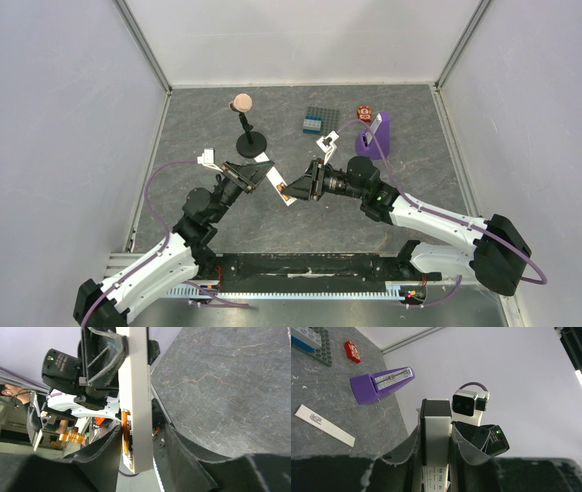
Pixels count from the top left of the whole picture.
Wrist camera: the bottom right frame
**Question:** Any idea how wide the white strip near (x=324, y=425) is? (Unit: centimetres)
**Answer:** 2.6 cm

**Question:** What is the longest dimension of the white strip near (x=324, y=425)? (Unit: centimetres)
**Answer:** Probably 14.9 cm.

